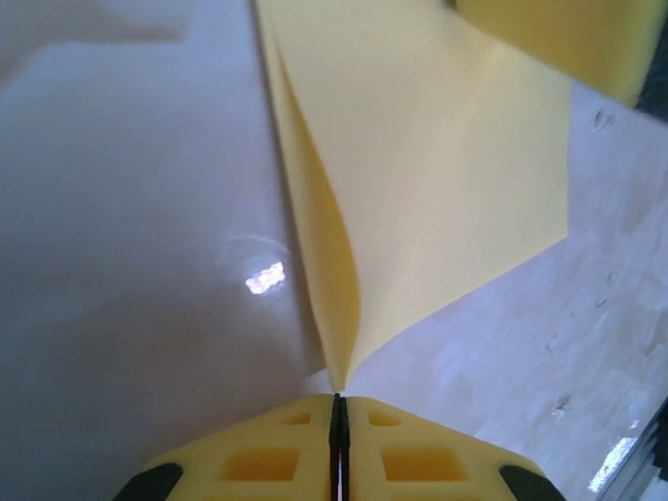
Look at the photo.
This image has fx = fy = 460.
Operator: For pixel (436,73) and pixel (114,418), which is farther from the camera?
(A) pixel (436,73) (B) pixel (114,418)
Robot: A
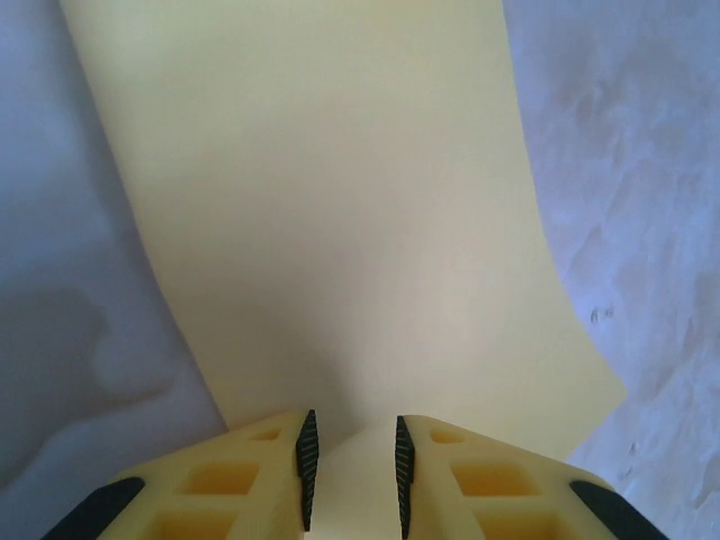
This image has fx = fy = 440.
Operator: For pixel (530,279) and pixel (127,282), which is farther from the camera?
(A) pixel (530,279) (B) pixel (127,282)
Robot: A
